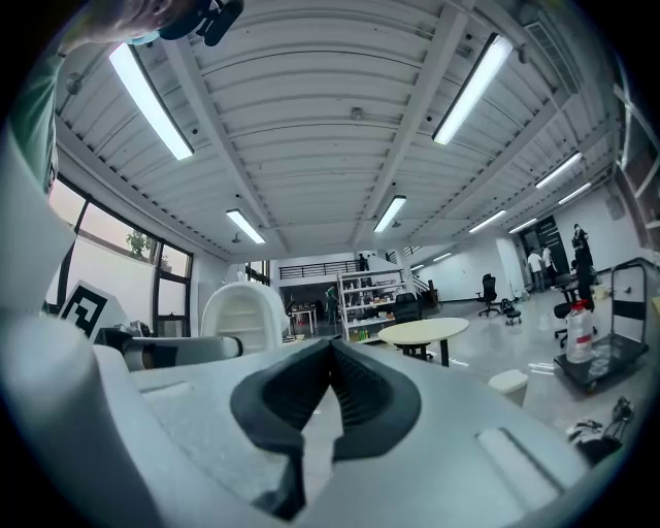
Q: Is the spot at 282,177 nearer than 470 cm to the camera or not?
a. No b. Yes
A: b.
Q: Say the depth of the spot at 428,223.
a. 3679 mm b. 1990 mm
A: a.
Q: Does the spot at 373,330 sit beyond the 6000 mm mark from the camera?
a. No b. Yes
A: a.
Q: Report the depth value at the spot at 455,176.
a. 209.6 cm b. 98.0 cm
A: a.
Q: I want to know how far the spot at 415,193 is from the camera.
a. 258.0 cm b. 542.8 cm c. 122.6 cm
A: a.
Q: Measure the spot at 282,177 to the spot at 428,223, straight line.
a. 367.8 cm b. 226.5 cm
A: a.
